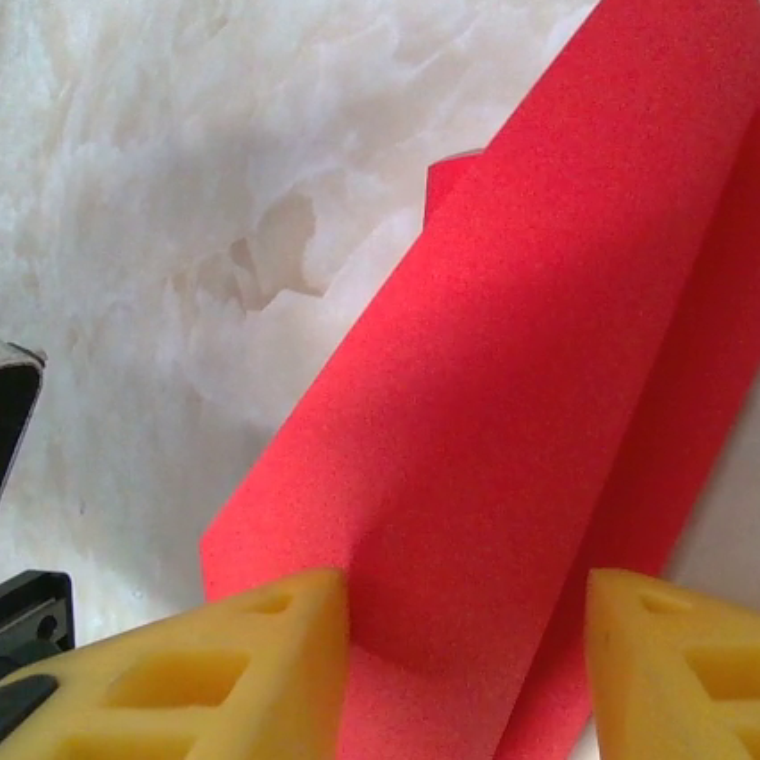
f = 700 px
Prompt: I'd like to know the vertical offset, gripper frame, from my fingers' line to the red paper at (571,368).
Response: Target offset 28mm up.

Prompt: What's the forward offset of the red paper at (571,368) from the fingertips along the tool axis?
Response: 13mm more.

Prompt: Estimate how far the red paper at (571,368) sits to the left or right of the gripper tips.
Response: Around 14mm right.

